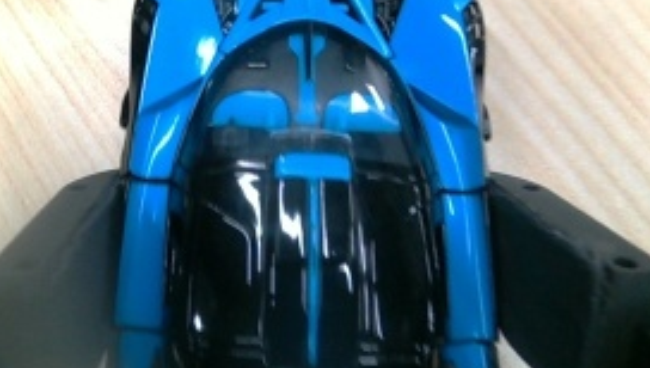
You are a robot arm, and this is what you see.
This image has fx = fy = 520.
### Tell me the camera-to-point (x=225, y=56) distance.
approximately 8.1 centimetres

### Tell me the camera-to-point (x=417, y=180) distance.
approximately 8.0 centimetres

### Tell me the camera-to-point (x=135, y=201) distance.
approximately 7.5 centimetres

